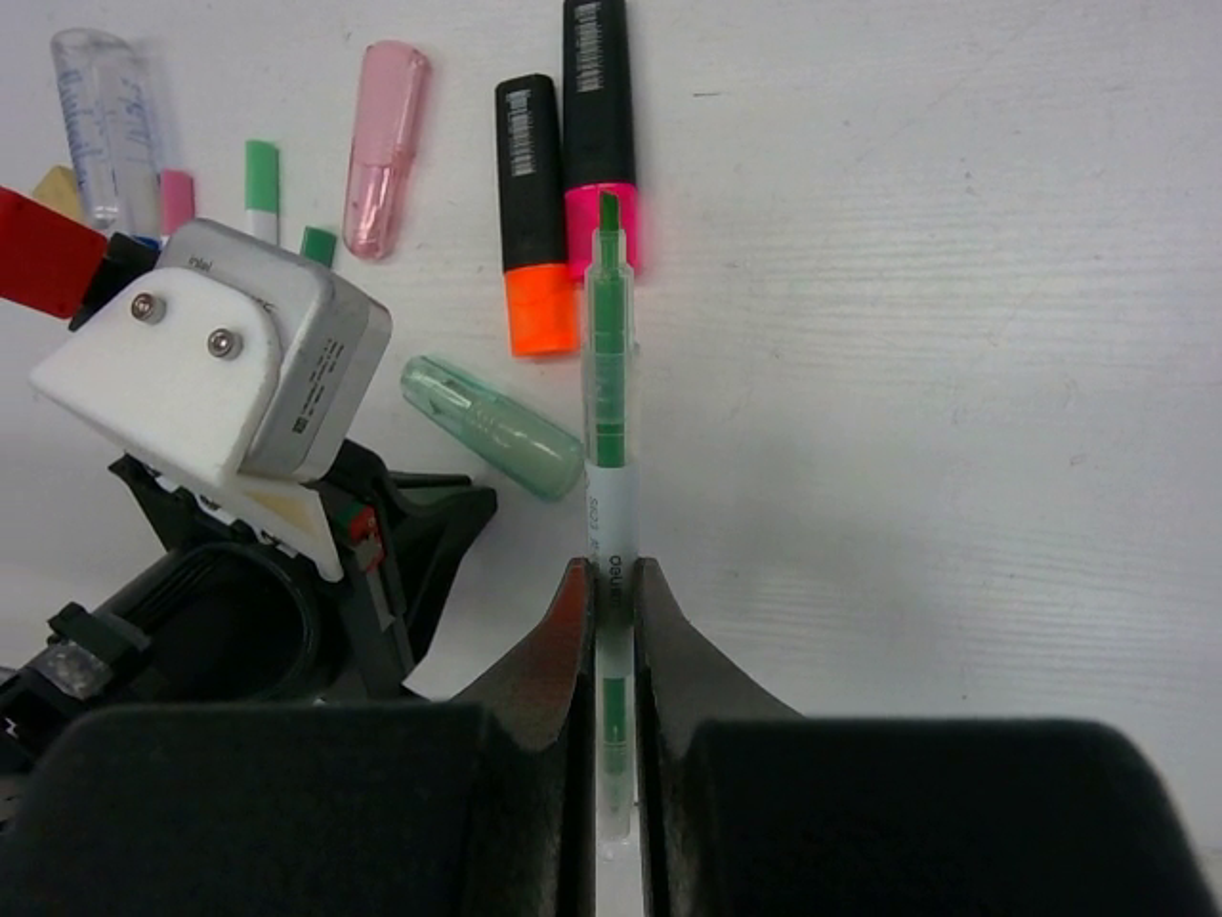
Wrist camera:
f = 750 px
**Question:** Give your best guess for how wide the pink highlighter located at <396, 67> is. Answer in inches. Round it.
**Answer:** 1 in

**Question:** Would you mind estimating how wide the orange highlighter located at <541, 295> is, in inches? Round it.
**Answer:** 1 in

**Question:** What is the maximum extent of the pink highlighter located at <396, 67>?
A: 3 in
B: 2 in
**Answer:** A

**Question:** What's the length of the vector from the pink highlighter located at <396, 67> to the green pen located at <608, 277>?
A: 20 in
B: 42 in
C: 9 in
D: 90 in
**Answer:** C

